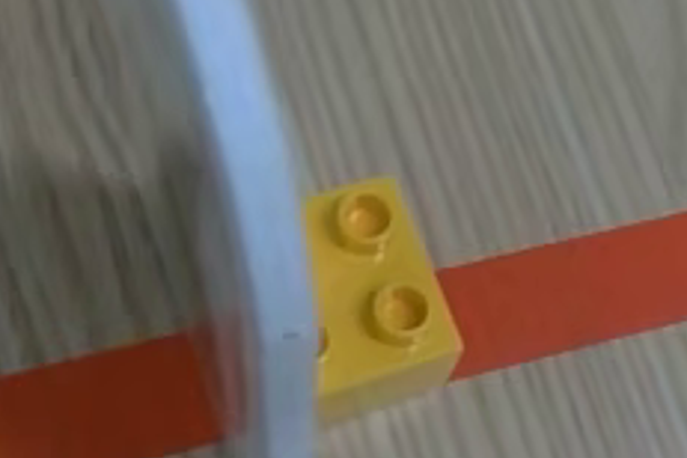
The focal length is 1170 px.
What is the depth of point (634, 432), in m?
0.206
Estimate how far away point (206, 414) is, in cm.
19.5
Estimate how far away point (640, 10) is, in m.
0.230
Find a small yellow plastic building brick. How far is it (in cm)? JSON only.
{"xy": [370, 298], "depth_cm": 18.4}
